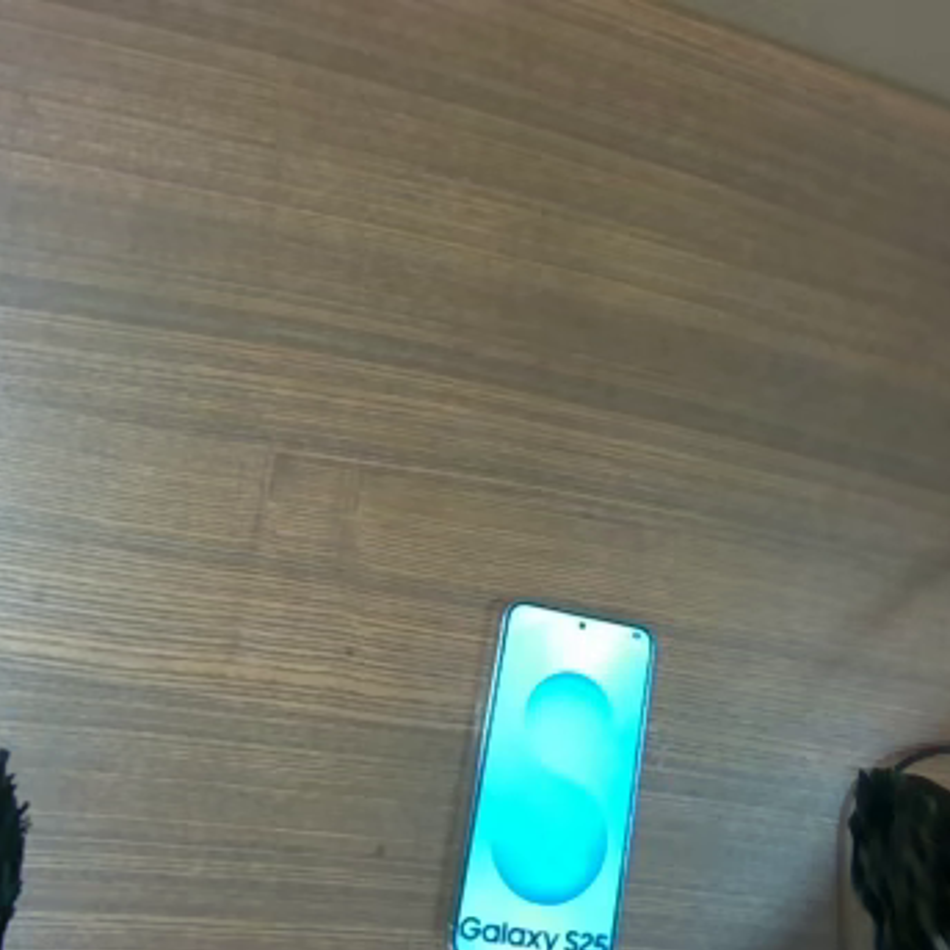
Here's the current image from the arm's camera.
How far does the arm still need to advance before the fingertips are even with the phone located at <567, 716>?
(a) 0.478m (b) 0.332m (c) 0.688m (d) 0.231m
(d) 0.231m
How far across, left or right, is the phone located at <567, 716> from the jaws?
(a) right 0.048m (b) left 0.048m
(a) right 0.048m
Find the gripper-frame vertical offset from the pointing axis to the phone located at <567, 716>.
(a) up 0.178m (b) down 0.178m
(b) down 0.178m
